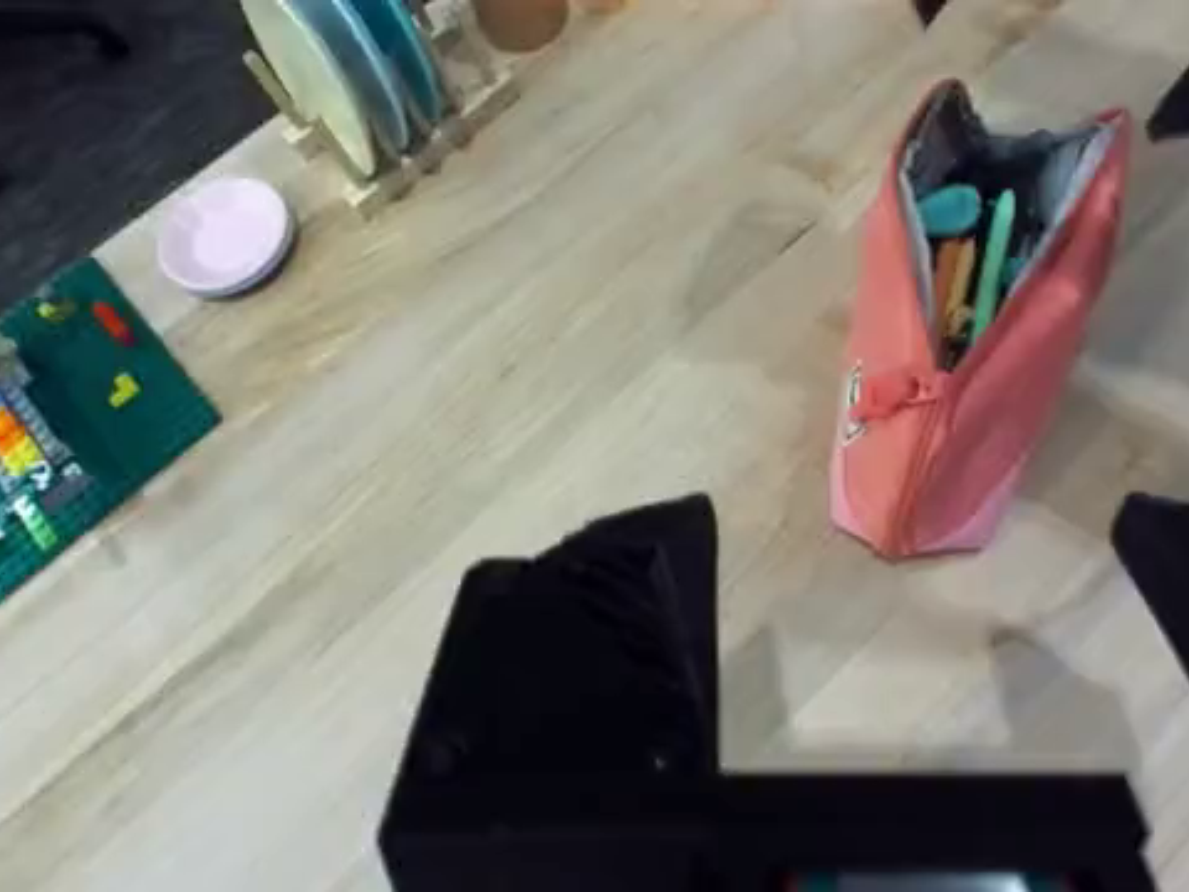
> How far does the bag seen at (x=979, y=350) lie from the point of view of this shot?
About 0.367 meters from the camera.
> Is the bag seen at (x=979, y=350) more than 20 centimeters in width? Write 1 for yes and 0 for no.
0
